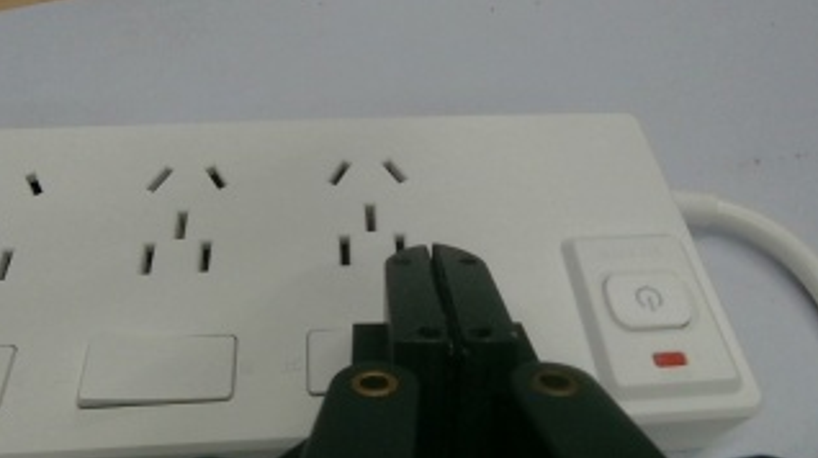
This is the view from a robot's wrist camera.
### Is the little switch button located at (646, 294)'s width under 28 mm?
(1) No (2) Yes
(2)

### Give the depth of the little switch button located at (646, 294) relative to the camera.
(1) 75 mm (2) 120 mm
(2)

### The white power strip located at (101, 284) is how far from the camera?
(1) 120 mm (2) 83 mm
(1)

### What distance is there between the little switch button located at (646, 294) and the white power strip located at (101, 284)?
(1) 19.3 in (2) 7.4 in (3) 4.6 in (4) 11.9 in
(3)

